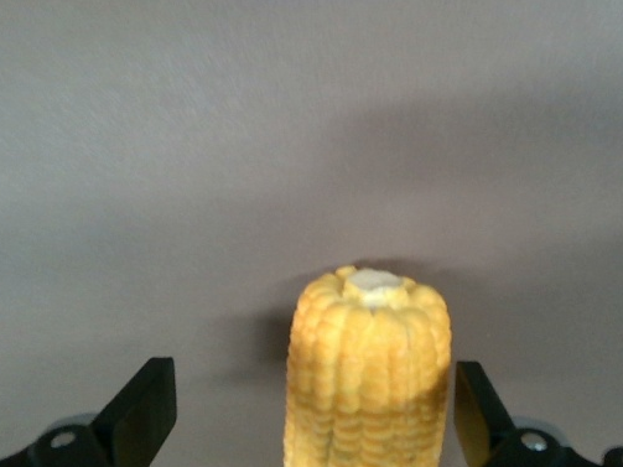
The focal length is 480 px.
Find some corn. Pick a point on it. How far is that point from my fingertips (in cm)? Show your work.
Where the fingertips would meet: at (319, 372), depth: about 16.4 cm
Corn: at (368, 356), depth: about 13.2 cm
Ahead = object depth - fingertip depth = 13.2 - 16.4 = -3.2 cm
Right of the fingertips: about 1.6 cm
Down from the fingertips: about -1.6 cm
Straight-line distance = sqrt(ahead^2 + right^2 + down^2) = sqrt((-3.2)^2 + 1.6^2 + (-1.6)^2) = 3.9 cm
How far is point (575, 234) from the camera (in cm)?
16.9
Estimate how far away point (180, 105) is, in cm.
16.7
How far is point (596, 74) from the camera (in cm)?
15.9
